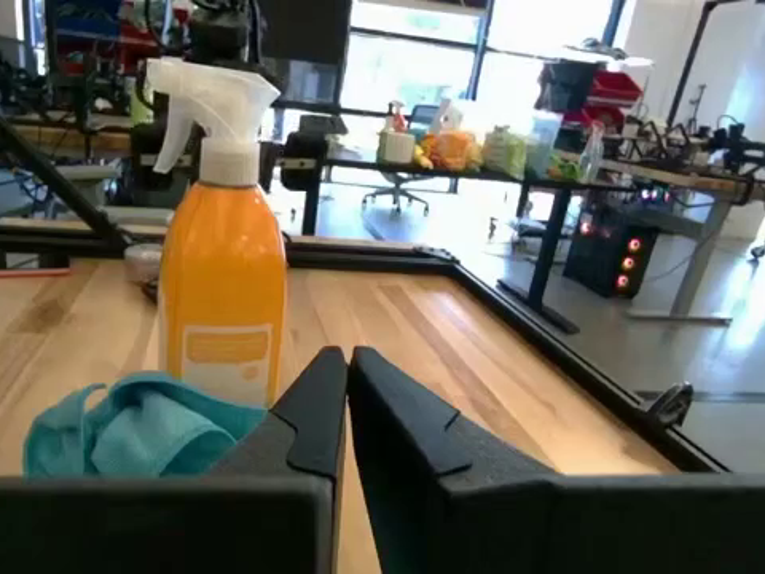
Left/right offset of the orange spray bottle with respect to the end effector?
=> 0.054 metres to the left
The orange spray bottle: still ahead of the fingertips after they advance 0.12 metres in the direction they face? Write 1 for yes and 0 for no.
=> 1
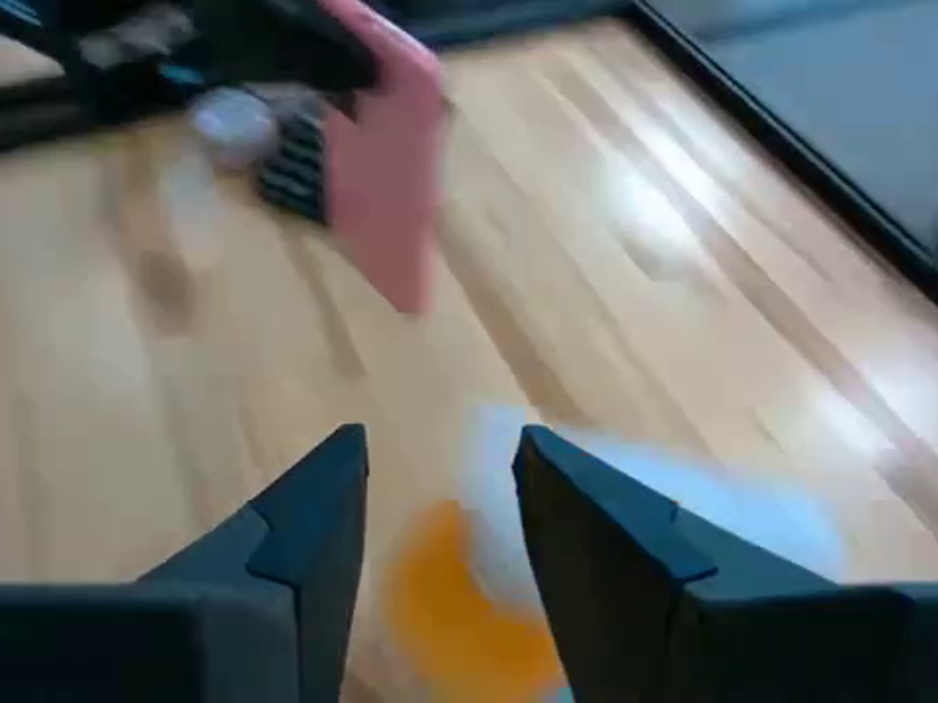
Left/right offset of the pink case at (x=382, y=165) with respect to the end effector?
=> 0.017 metres to the left
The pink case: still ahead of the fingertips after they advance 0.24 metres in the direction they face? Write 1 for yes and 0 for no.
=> 0
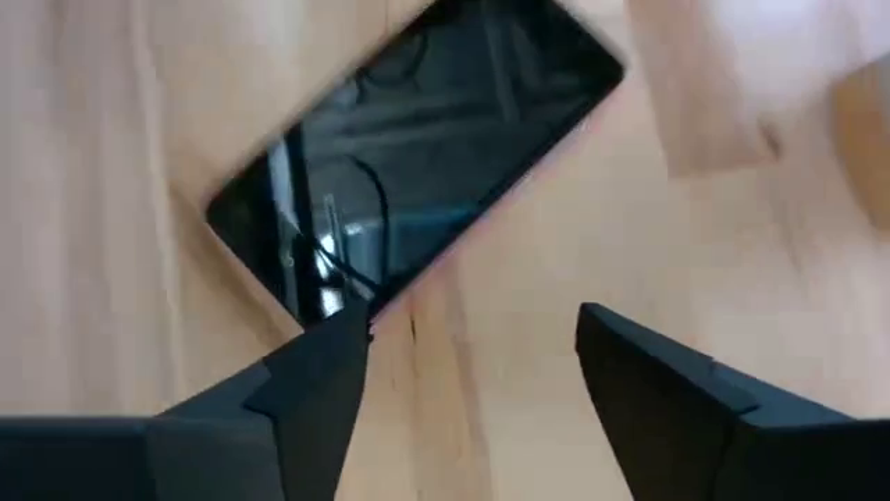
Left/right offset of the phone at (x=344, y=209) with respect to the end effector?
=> 0.045 metres to the left
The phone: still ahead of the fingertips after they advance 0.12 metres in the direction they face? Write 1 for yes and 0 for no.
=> 0
